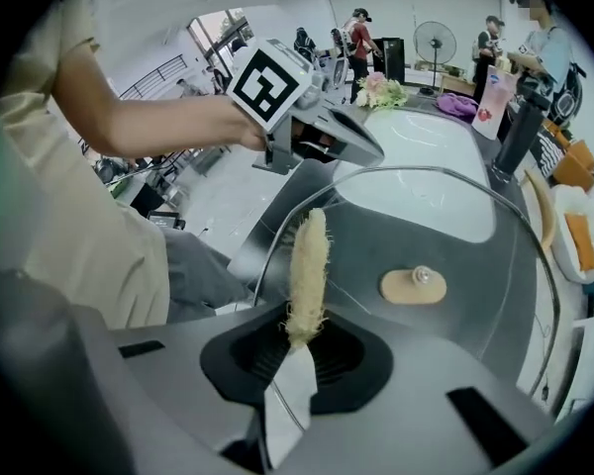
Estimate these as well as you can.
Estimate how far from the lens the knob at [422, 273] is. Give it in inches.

4.6 inches

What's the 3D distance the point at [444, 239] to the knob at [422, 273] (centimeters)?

8.2 centimeters

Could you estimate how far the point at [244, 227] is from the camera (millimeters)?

1414 millimeters

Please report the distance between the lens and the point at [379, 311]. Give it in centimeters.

14.5 centimeters

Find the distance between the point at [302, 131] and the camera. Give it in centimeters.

14.7 centimeters

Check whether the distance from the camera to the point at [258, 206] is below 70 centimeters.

no

